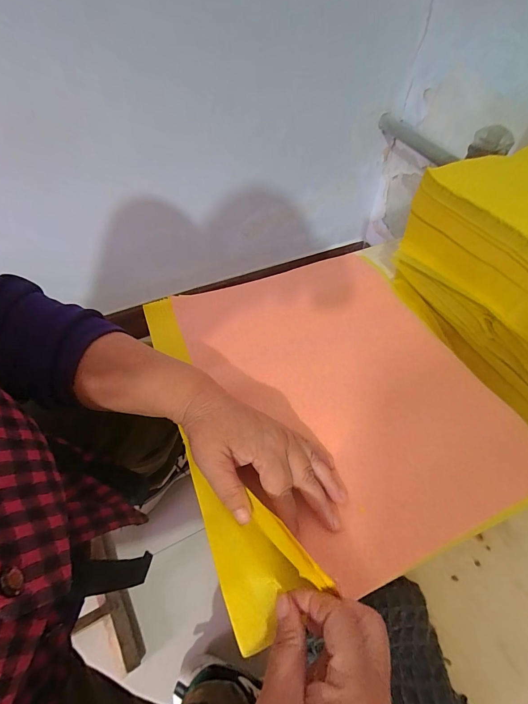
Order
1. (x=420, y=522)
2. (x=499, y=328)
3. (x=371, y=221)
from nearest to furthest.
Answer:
(x=420, y=522), (x=499, y=328), (x=371, y=221)

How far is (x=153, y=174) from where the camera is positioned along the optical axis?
740 mm

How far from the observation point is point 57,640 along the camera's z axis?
27.1 centimetres

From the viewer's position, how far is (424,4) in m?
0.726

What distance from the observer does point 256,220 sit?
2.982 ft

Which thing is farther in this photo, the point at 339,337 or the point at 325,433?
the point at 339,337

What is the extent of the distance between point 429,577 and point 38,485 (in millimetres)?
350

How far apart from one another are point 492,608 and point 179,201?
0.910 meters

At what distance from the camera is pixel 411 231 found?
437 mm

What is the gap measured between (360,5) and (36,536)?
3.215ft

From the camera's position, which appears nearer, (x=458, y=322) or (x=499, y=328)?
(x=499, y=328)

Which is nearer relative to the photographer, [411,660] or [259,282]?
[411,660]

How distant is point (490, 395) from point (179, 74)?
0.587 meters

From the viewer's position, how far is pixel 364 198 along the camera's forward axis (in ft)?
3.280

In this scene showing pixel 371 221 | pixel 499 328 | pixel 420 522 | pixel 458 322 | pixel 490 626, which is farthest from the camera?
pixel 371 221

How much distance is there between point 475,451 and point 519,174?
32.8 centimetres

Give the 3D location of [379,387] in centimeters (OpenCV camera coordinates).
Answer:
(12.6, 3.9, 32.5)

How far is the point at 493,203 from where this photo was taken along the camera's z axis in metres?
0.322

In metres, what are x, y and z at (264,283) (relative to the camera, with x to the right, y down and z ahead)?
(0.006, -0.091, 0.431)

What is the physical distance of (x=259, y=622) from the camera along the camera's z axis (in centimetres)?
22.1

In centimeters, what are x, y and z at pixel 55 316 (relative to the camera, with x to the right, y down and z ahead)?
(-16.9, -2.8, 28.4)

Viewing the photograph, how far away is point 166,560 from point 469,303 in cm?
73.8

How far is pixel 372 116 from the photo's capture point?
2.723 feet
